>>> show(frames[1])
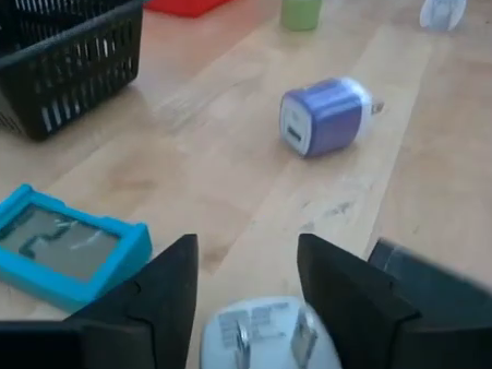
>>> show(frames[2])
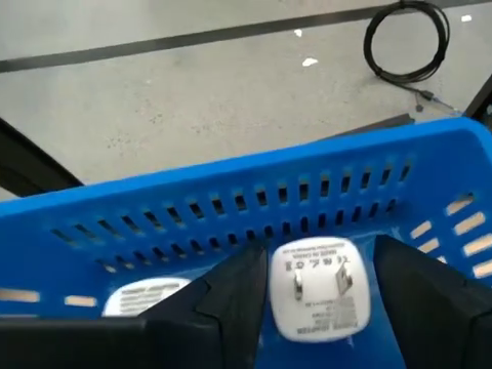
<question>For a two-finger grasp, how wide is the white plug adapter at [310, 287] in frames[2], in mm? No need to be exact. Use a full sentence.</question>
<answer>From the image, the width of the white plug adapter at [310, 287] in frames[2] is estimated at 30 millimeters.</answer>
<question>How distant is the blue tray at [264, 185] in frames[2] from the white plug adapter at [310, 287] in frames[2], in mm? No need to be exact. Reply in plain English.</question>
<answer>Straight-line distance, the white plug adapter at [310, 287] in frames[2] to the blue tray at [264, 185] in frames[2]: 34 millimeters.</answer>
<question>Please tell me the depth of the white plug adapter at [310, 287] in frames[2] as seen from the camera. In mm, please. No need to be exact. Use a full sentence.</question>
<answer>The depth of the white plug adapter at [310, 287] in frames[2] is 100 millimeters.</answer>
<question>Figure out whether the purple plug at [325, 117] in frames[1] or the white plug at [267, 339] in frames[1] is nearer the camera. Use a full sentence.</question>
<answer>Of the white plug at [267, 339] in frames[1] and the purple plug at [325, 117] in frames[1], the camera is closer to the white plug.</answer>
